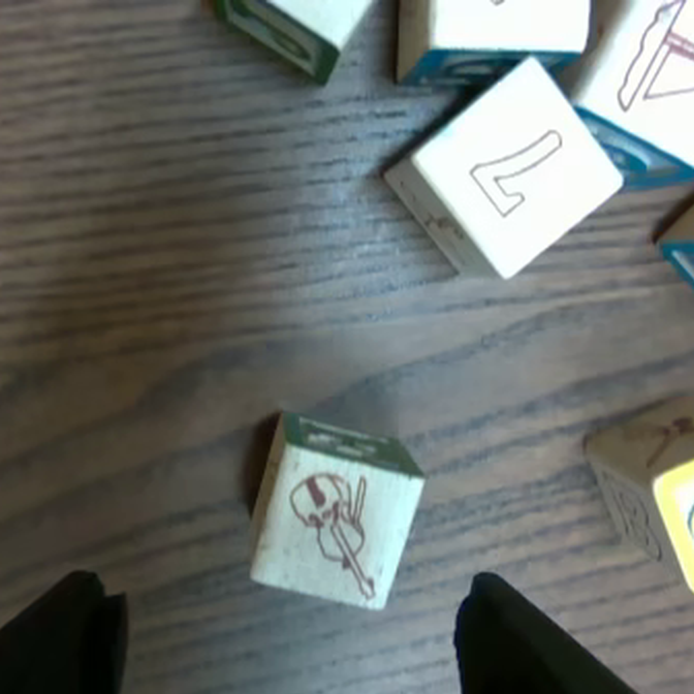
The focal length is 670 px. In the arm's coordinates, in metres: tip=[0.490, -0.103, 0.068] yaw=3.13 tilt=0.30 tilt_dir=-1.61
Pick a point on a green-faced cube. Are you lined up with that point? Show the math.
Green-faced cube: pixel (341, 482)
Going straight down, the gripper lands at: (262, 505)
Offset right in the image ~ 0.016 m
Offset up in the image ~ 0.006 m
Image right, in the arm's axes = (cos(yaw), sin(yaw)) = (cos(3.13), sin(3.13)) = (-1.000, 0.012)
Image up, in the arm's axes = (-sin(yaw), cos(yaw)) = (-0.012, -1.000)
Move = offset right * image right + offset up * image up = 0.016 * (-1.000, 0.012) + 0.006 * (-0.012, -1.000) = (-0.016, -0.006) m
New position = tip + move = (0.490, -0.103) + (-0.016, -0.006) = (0.474, -0.109) m
Distance to move = sqrt((-0.016)**2 + (-0.006)**2) = 0.017 m
Lined up (within 0.02 m)? 0.017 < 0.02, so yes
